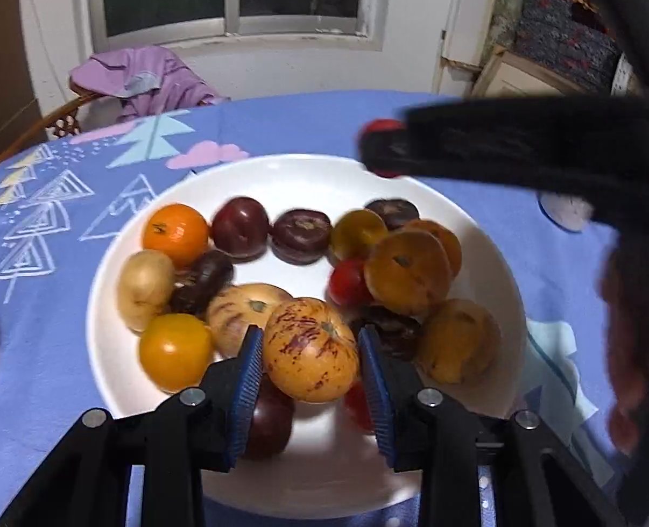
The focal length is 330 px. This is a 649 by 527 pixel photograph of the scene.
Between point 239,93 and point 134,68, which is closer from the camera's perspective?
point 134,68

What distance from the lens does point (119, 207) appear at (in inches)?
10.24

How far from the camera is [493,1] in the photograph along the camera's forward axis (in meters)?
0.975

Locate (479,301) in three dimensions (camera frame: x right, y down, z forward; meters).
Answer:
(0.102, 0.025, 0.200)

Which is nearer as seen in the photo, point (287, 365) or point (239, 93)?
point (287, 365)

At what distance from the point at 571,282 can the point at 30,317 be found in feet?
1.493

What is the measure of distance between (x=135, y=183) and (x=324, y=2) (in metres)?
1.253

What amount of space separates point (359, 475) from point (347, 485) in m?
0.010

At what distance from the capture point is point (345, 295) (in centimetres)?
18.4

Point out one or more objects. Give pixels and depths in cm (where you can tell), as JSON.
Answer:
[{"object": "blue-clothed worktop", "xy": [46, 438]}, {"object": "purple-streaked pepino melon", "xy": [311, 350], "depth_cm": 10.7}, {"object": "white plate", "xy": [143, 378], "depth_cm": 14.1}]

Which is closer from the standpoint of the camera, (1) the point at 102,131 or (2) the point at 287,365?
(2) the point at 287,365

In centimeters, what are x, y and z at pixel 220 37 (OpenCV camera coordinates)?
(-38.7, -85.6, 99.7)

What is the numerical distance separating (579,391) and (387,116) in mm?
407

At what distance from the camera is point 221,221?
0.648ft

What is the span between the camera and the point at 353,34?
1.149 meters

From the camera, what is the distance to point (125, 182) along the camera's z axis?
0.940 ft

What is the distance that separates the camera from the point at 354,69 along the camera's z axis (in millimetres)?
1173

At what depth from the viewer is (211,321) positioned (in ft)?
0.494
